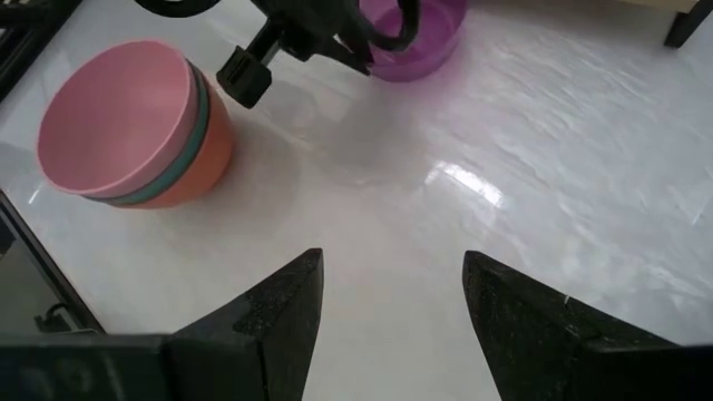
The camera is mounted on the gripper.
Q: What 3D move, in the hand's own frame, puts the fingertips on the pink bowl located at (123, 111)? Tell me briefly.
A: Should be 0.239 meters left, 0.016 meters up and 0.254 meters forward.
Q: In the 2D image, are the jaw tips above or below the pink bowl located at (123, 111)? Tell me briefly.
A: In the 2D image, the jaw tips are below the pink bowl located at (123, 111).
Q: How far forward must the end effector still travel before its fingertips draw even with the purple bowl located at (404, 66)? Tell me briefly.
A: 0.253 meters.
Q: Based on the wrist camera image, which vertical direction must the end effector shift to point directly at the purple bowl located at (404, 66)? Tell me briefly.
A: The answer is up.
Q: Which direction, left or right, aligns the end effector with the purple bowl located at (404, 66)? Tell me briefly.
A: Confirmed: right.
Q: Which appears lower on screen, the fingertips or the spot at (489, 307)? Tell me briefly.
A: In the image, the spot at (489, 307) appears lower than the fingertips.
